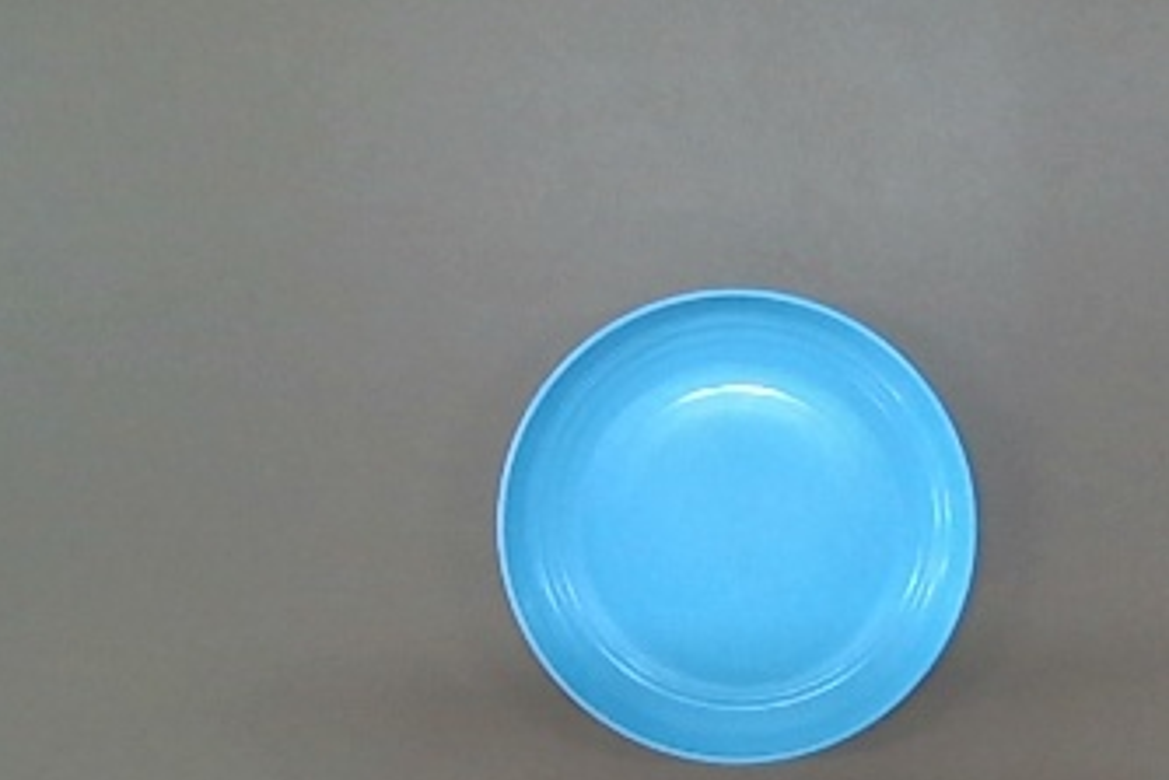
> Give me the range from the camera to the blue plate. Reply in plain English.
It's about 0.575 metres away.
> How broad is the blue plate? Reply in plain English.
I'd say 0.196 metres.
